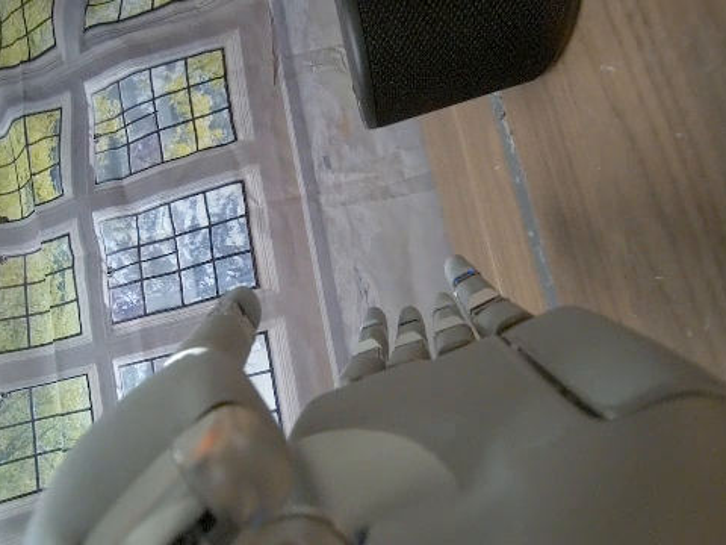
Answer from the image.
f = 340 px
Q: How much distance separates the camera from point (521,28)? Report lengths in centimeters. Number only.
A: 15.7
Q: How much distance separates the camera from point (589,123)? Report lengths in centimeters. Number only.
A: 16.7
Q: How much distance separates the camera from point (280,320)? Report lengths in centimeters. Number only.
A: 50.0
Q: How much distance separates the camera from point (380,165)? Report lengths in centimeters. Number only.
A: 52.4
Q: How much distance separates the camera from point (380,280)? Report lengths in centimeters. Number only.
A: 49.8
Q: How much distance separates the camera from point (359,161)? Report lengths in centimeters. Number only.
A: 52.7
